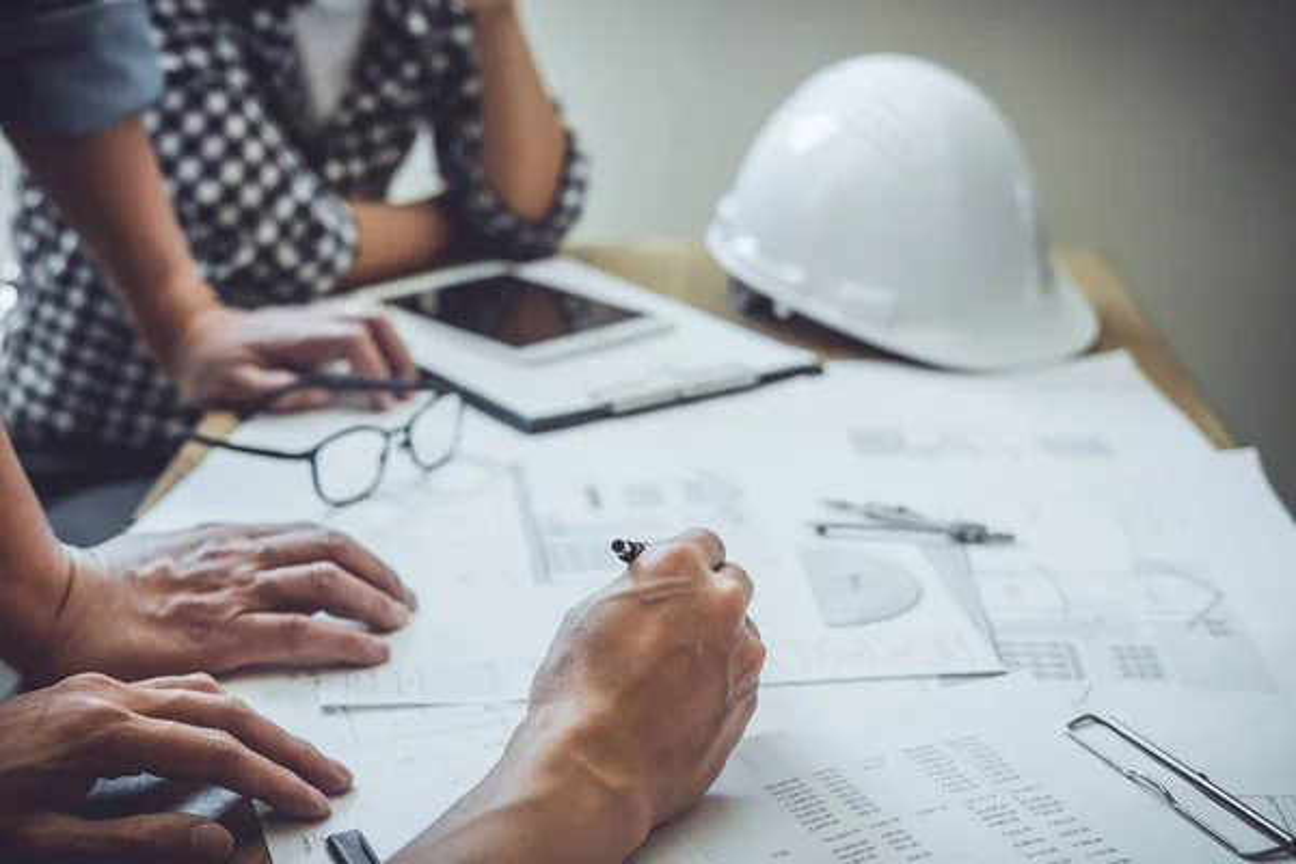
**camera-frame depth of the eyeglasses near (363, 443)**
1220 millimeters

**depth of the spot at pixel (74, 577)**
1013 millimeters

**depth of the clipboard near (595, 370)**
1304 millimeters

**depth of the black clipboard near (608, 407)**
1261 millimeters

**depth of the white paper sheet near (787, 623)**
1046 millimeters

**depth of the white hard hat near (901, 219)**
1364 millimeters

